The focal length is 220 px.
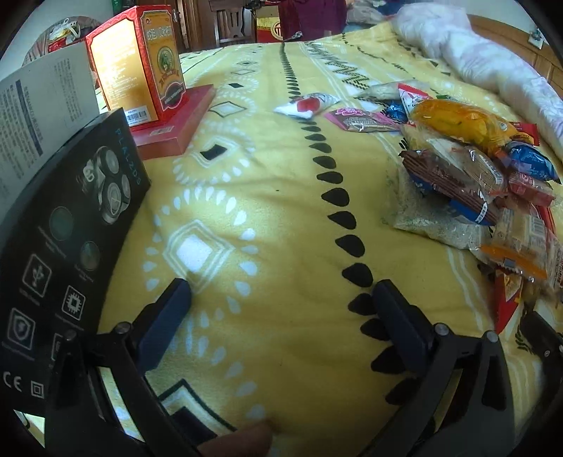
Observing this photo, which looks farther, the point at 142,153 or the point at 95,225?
the point at 142,153

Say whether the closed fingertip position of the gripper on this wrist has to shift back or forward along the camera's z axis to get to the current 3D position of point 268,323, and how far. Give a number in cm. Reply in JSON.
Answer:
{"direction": "back", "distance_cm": 4.4}

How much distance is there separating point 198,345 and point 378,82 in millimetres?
465

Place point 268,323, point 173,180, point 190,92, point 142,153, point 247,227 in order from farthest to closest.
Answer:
point 190,92
point 142,153
point 173,180
point 247,227
point 268,323

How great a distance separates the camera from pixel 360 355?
74 millimetres

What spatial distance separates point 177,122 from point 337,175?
0.169 m

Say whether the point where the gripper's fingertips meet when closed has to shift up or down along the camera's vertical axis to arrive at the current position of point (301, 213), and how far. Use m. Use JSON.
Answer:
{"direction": "up", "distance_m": 0.041}

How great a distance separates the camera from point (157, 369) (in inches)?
2.68

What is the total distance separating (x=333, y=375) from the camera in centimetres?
6.9

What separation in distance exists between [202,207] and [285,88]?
0.812ft

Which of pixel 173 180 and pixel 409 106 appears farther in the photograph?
pixel 409 106

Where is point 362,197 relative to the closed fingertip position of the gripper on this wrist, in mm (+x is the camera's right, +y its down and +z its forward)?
(58, -52, 7)

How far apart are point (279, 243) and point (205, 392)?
0.084m

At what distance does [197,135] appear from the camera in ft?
0.627

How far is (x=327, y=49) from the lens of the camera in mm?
609

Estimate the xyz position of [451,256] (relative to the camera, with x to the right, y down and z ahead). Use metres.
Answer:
(0.111, 0.021, 0.104)

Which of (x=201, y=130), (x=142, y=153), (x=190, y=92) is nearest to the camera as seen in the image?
(x=142, y=153)

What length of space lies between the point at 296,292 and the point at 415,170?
0.086 m

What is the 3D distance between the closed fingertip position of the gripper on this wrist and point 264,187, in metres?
0.060

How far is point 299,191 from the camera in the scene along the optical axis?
0.140 m

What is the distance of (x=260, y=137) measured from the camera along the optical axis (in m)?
0.183

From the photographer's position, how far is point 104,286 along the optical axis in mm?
93

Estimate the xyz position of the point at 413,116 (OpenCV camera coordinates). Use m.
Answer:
(0.149, -0.117, 0.181)

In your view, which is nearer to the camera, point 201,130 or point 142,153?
point 142,153

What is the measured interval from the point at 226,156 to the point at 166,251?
0.297 feet

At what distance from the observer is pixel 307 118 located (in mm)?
205

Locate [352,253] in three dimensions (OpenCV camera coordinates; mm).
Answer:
(40, 17, 111)
